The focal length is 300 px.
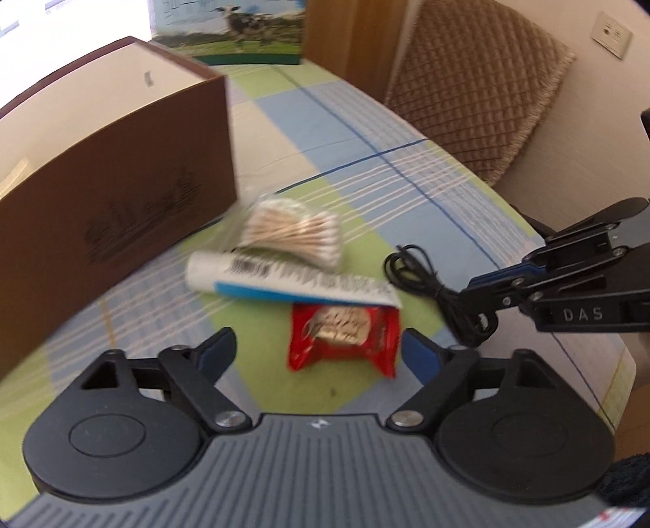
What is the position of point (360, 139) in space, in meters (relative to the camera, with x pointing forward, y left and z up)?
(0.323, -0.046, 0.136)

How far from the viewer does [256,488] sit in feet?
0.132

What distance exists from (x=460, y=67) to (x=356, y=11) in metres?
0.300

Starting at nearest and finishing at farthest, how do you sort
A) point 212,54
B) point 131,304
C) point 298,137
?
point 131,304 → point 298,137 → point 212,54

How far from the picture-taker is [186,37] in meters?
0.368

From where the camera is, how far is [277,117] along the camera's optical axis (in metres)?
0.334

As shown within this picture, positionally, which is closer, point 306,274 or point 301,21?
point 306,274

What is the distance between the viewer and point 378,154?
0.309 meters

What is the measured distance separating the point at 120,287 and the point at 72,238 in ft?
0.224

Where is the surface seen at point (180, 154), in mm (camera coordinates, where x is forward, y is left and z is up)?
(171, 89, 67)

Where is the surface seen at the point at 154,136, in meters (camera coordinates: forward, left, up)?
(0.147, 0.097, 0.071)

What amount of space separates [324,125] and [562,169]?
23.88 inches

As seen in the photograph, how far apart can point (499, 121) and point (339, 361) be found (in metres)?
0.689

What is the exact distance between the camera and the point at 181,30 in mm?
356

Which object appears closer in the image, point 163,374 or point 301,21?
point 163,374

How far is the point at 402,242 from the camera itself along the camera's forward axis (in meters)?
0.246

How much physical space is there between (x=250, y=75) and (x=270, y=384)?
0.437 meters

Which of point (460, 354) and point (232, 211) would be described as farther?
point (232, 211)

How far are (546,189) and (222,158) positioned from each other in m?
0.753

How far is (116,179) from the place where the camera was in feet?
0.477

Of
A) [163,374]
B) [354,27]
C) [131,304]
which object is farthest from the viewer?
[354,27]

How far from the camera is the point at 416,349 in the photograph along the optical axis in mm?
118

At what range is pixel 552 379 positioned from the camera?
0.067 metres
